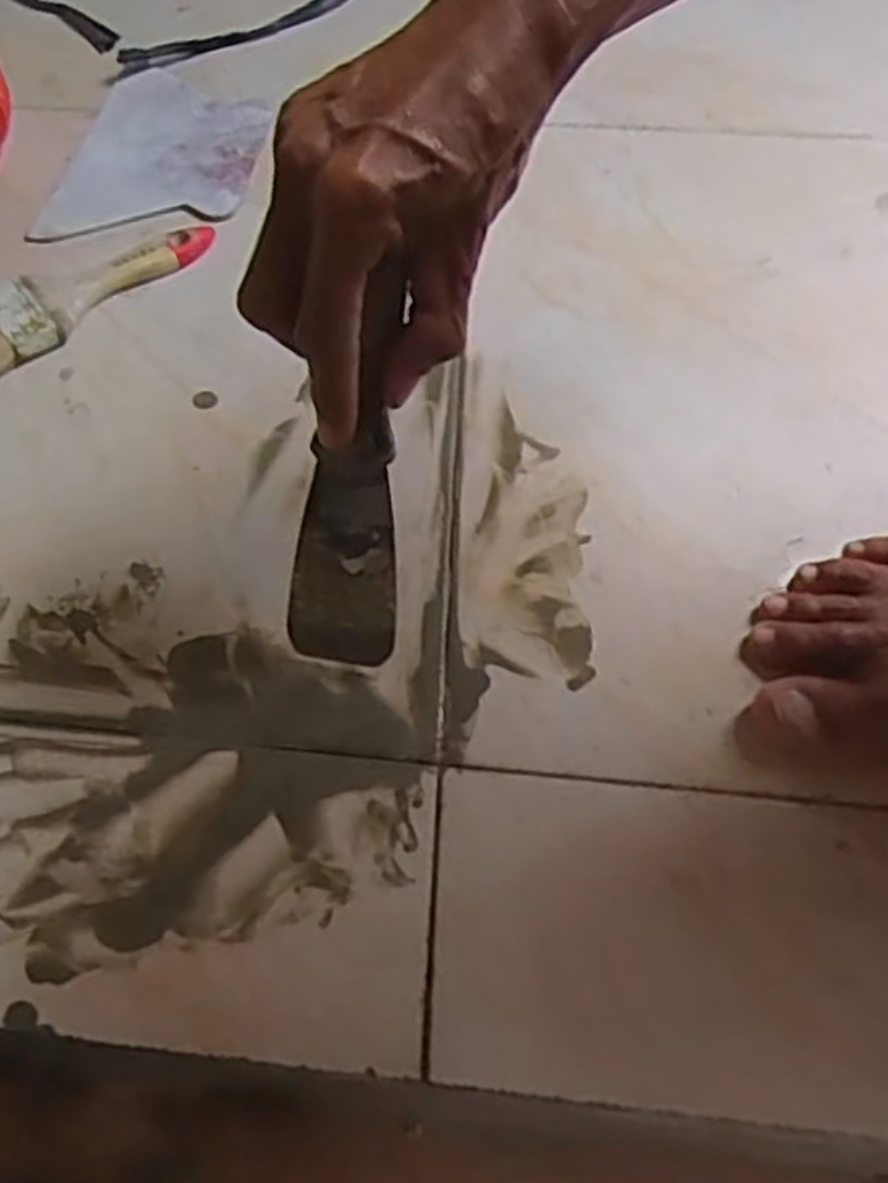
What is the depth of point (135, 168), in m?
0.68
